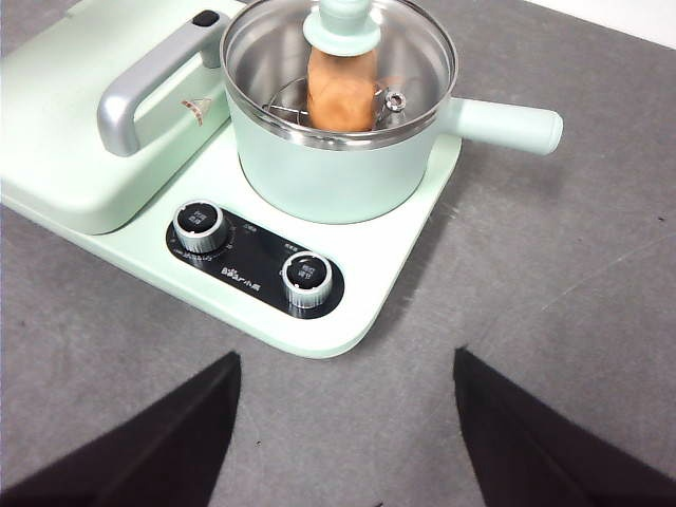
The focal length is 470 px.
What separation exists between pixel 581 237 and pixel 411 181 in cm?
19.0

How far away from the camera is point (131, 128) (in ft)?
1.055

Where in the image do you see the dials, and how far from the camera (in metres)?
(306,277), 0.312 metres

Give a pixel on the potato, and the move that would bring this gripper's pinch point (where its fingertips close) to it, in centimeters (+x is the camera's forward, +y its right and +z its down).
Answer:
(340,94), offset (19.9, -0.5, -13.6)

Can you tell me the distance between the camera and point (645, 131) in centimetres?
51.7

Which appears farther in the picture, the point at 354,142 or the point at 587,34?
the point at 587,34

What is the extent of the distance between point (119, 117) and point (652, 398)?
429 millimetres

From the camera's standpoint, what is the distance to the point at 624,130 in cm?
51.6

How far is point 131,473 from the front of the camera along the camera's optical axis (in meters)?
0.072

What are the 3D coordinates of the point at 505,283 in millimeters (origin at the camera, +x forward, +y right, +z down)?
(404, 135, 27)

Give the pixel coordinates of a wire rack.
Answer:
(290,109)

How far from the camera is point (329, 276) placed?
1.029 ft

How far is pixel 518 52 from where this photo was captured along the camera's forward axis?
0.578 m

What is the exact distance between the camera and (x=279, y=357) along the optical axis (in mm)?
357

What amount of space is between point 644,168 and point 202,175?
43.2 cm

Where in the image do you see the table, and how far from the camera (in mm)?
[570, 265], 418 mm

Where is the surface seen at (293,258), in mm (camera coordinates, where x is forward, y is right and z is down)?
(318, -36, 4)

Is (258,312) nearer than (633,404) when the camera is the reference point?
Yes

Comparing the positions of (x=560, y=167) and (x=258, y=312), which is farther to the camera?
(x=560, y=167)

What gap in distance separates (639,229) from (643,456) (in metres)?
0.207

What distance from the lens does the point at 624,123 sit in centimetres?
52.2
